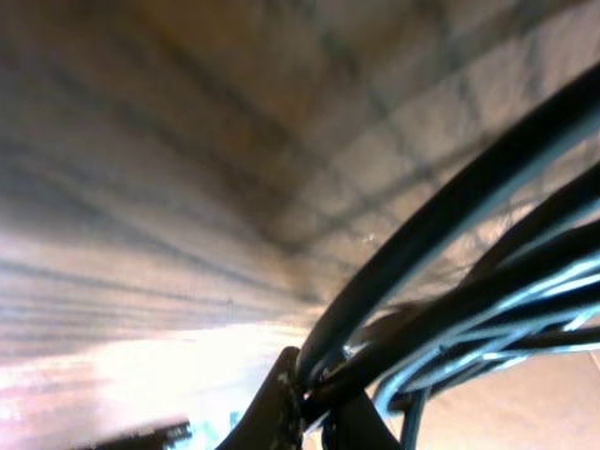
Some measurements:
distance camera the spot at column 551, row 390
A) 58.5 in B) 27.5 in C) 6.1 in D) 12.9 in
B
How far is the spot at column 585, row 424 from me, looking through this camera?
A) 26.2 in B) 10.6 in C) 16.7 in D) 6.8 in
A
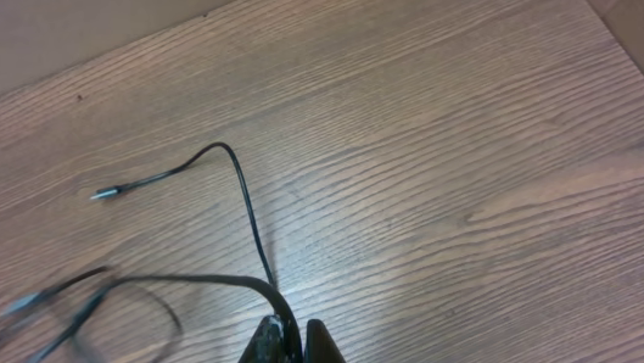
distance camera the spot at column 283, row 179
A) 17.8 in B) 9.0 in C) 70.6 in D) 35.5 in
A
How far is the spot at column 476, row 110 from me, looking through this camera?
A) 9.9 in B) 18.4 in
B
